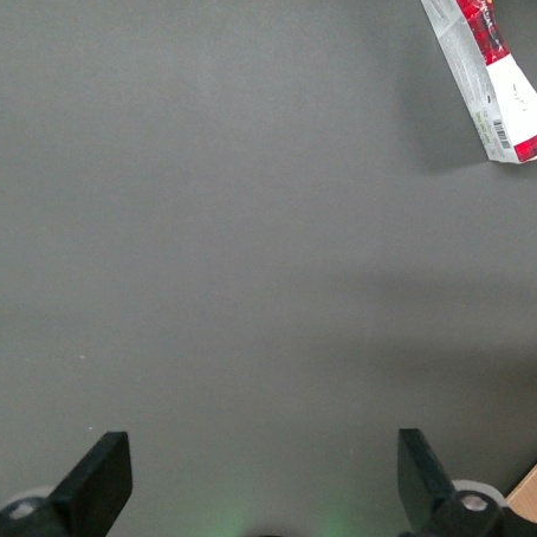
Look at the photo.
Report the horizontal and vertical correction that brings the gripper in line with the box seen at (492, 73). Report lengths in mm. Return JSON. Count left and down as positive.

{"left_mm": -184, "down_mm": -195}

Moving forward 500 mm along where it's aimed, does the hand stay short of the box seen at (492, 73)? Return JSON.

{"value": false}

